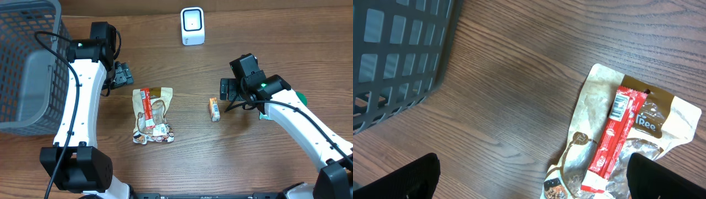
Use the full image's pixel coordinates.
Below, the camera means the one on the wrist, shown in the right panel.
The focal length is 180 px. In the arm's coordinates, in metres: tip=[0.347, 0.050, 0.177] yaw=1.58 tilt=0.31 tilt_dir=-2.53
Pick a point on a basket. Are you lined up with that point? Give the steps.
Basket: at (397, 50)
Spot straight below the gripper: (551, 98)
Error right in the picture: about -0.142 m
Error up in the picture: about 0.064 m
Picture right, in the arm's axes = (cos(yaw), sin(yaw)) = (cos(1.58), sin(1.58)) = (-0.009, 1.000)
Picture up, in the arm's axes = (-sin(yaw), cos(yaw)) = (-1.000, -0.009)
Move = error right * picture right + error up * picture up = -0.142 * (-0.009, 1.000) + 0.064 * (-1.000, -0.009) = (-0.063, -0.143) m
Target = tip + move = (0.347, 0.050) + (-0.063, -0.143) = (0.284, -0.093) m
Length of the move = sqrt((-0.063)^2 + (-0.143)^2) = 0.156 m
Lined up (within 0.02 m)? 0.156 >= 0.02, so no
